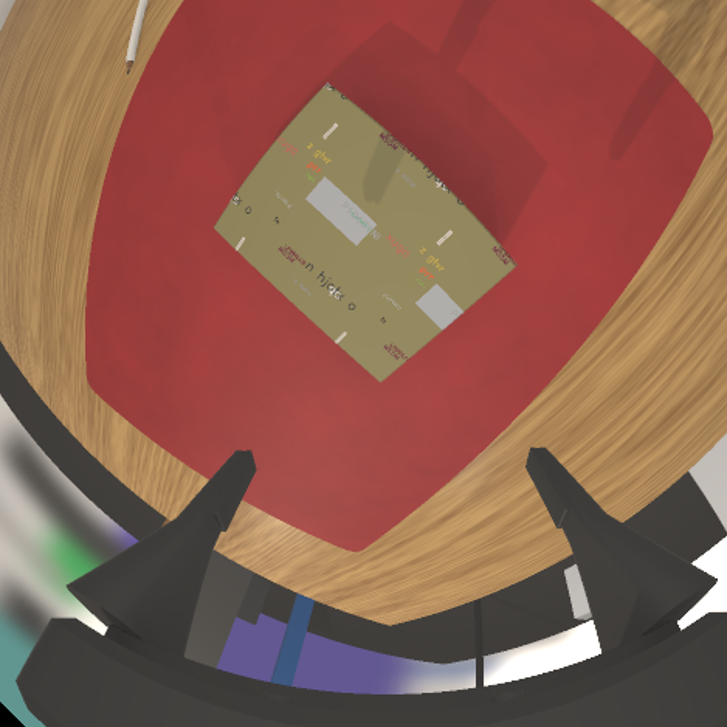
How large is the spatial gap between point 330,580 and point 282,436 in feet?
0.924

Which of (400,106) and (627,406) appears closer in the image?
(400,106)

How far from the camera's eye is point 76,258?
224mm

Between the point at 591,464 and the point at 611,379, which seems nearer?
the point at 611,379

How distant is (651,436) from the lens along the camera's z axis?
207mm

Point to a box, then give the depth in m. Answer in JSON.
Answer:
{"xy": [361, 234], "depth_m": 0.137}

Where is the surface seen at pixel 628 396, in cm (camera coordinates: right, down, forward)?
(20.3, 2.9, 19.4)

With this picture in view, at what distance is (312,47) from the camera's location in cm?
12.5

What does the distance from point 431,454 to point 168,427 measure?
0.256 m

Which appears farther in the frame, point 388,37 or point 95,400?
point 95,400

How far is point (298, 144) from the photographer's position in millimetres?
121

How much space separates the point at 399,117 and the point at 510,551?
409mm

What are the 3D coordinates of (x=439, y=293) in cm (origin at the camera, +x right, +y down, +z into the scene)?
(3.4, -3.1, 14.3)

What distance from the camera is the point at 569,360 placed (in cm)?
19.1

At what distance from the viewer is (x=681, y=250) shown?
137 millimetres

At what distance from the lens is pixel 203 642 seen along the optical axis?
1510 millimetres

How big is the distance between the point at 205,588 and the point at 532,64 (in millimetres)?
2816

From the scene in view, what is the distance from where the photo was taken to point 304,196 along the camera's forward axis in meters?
0.132
